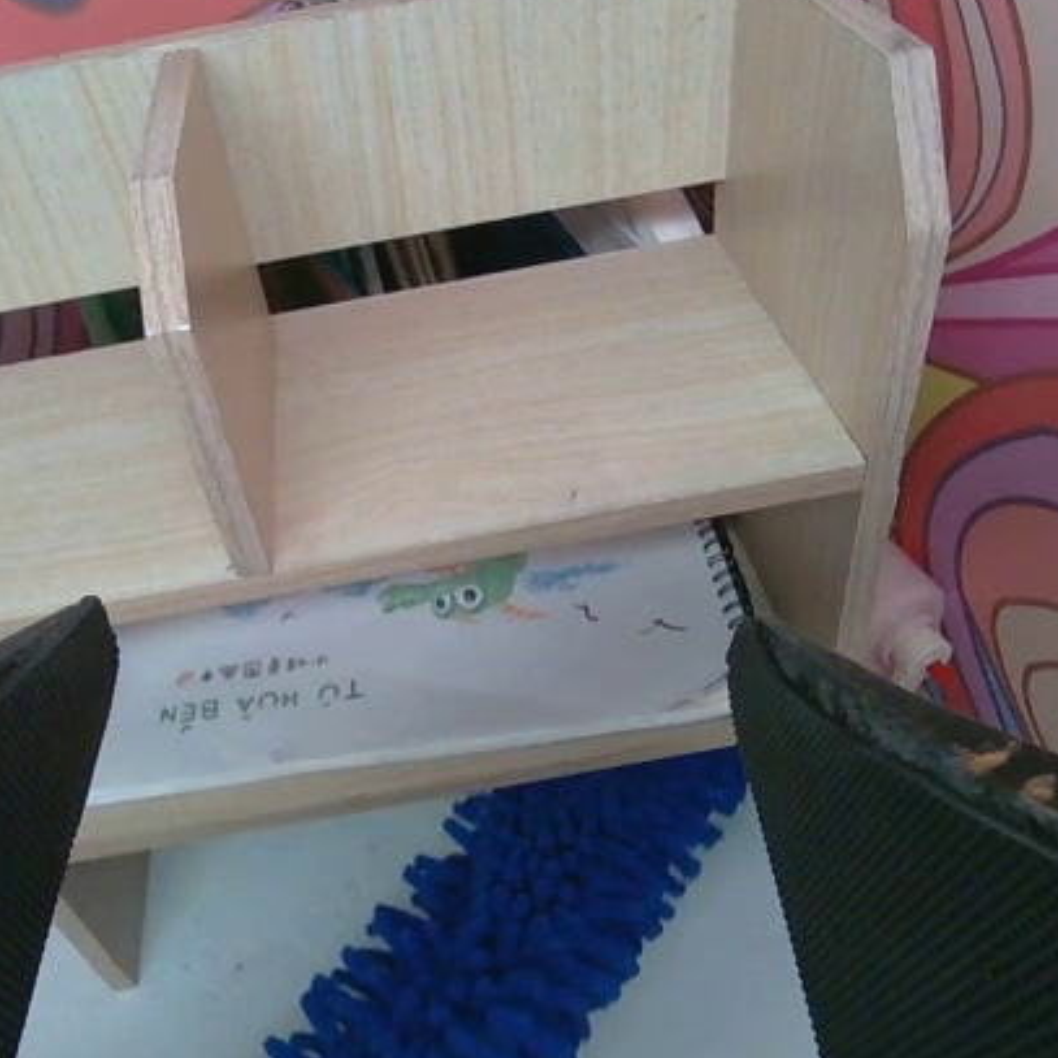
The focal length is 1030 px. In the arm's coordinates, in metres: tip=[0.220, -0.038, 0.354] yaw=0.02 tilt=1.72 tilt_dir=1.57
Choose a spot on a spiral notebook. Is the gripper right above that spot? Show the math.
Spiral notebook: pixel (599, 638)
Where the gripper would land: (494, 951)
Offset right in the image ≈ 0.037 m
Offset up in the image ≈ 0.174 m
Image right, in the arm's axes = (cos(yaw), sin(yaw)) = (cos(0.02), sin(0.02)) = (1.000, 0.020)
Image up, in the arm's axes = (-sin(yaw), cos(yaw)) = (-0.020, 1.000)
Move = offset right * image right + offset up * image up = 0.037 * (1.000, 0.020) + 0.174 * (-0.020, 1.000) = (0.034, 0.175) m
Target = tip + move = (0.220, -0.038) + (0.034, 0.175) = (0.254, 0.137) m
Length of the move = sqrt(0.034^2 + 0.175^2) = 0.178 m
Lined up (within 0.02 m)? 0.178 >= 0.02, so no
